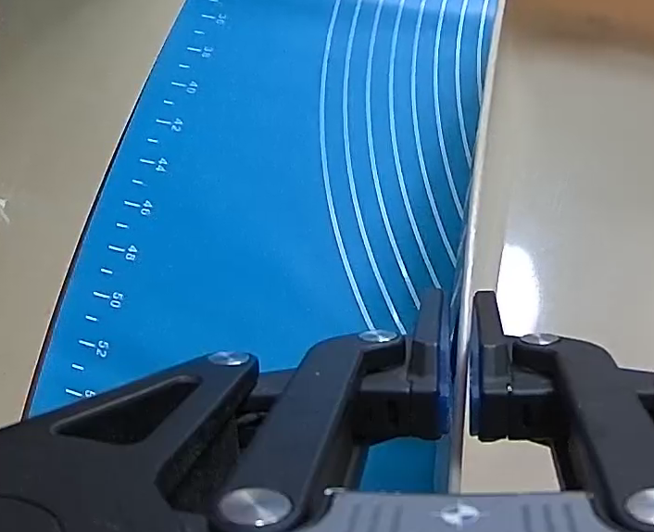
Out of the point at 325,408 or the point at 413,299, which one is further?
the point at 413,299

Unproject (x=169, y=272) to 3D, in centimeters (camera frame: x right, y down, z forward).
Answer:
(-5.9, 0.4, 25.8)

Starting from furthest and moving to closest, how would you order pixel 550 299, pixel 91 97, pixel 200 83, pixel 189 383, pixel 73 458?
pixel 91 97 → pixel 200 83 → pixel 550 299 → pixel 189 383 → pixel 73 458

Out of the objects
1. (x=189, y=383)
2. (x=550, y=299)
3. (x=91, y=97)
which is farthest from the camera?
(x=91, y=97)

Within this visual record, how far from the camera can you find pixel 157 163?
27.5 centimetres

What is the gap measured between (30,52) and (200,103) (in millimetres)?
698

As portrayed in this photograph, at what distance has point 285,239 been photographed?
0.859 feet

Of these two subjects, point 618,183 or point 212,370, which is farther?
point 618,183

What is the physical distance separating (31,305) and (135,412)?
0.705m

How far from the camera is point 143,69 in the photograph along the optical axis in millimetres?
833

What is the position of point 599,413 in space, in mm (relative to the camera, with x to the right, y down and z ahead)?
(32, 19, 79)

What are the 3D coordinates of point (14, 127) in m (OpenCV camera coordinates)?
(-0.403, -0.156, 0.804)

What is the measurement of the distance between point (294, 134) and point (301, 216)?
0.036 m

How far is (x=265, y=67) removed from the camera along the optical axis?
0.954 feet

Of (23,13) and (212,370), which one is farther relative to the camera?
(23,13)

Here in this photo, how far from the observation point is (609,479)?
6.4 cm

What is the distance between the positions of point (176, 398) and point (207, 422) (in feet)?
0.034

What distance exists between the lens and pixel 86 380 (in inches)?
9.61

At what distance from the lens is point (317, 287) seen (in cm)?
25.5

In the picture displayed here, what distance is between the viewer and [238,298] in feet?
0.834

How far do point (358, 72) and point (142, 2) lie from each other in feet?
2.293

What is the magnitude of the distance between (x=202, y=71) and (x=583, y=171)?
0.168 metres

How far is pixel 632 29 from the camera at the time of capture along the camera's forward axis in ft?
0.937
